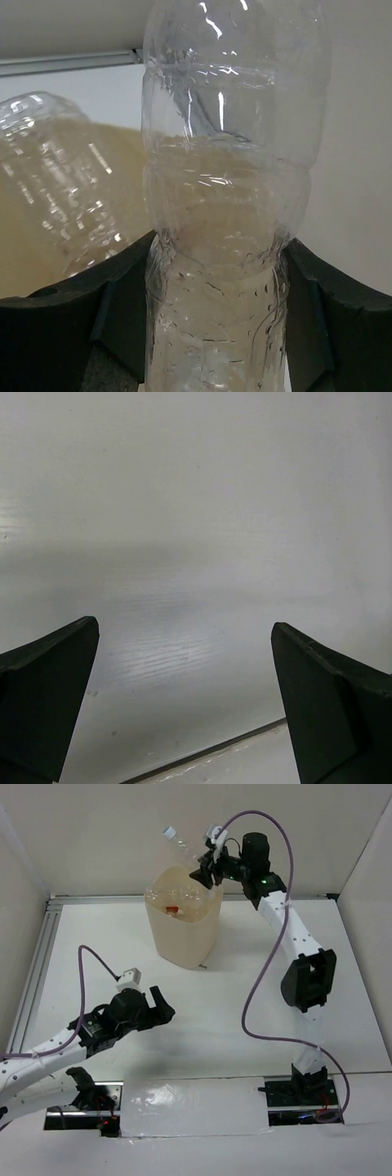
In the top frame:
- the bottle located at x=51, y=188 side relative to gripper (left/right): left
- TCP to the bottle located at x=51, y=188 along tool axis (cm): 3.5
